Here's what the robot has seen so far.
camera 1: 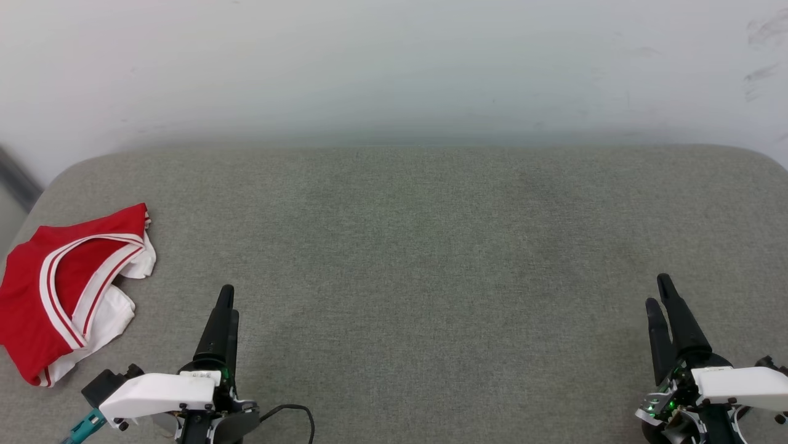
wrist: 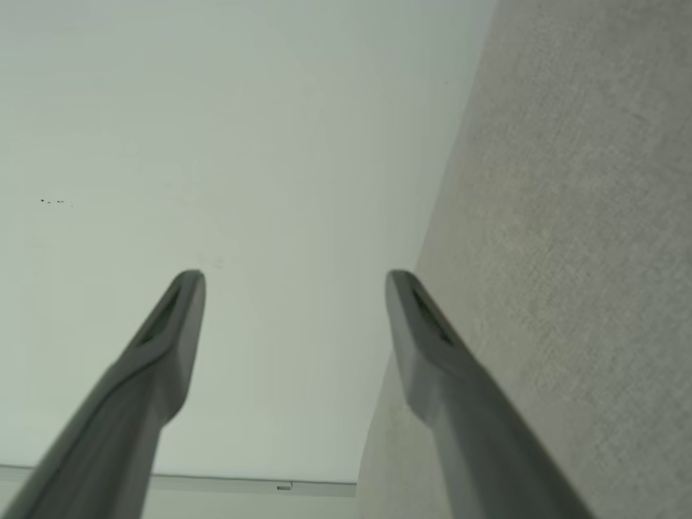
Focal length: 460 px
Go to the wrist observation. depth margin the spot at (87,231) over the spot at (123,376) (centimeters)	60
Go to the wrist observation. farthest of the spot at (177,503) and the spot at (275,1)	spot at (177,503)
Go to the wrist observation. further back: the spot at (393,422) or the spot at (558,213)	spot at (393,422)
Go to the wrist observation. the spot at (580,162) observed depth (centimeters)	23
